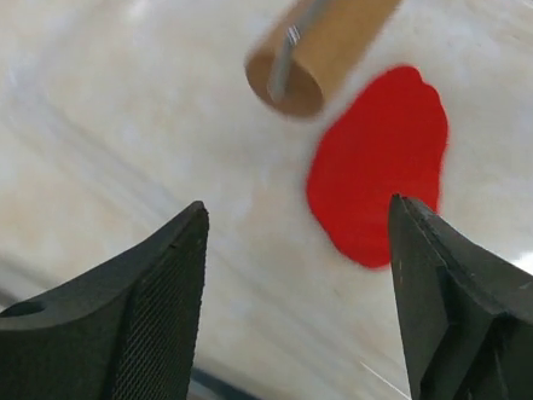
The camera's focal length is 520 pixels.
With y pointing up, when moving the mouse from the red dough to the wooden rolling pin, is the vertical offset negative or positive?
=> Positive.
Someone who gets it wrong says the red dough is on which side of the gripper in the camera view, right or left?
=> Left.
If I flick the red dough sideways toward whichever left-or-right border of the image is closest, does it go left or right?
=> Right.
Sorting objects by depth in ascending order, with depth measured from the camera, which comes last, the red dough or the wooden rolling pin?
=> The red dough.
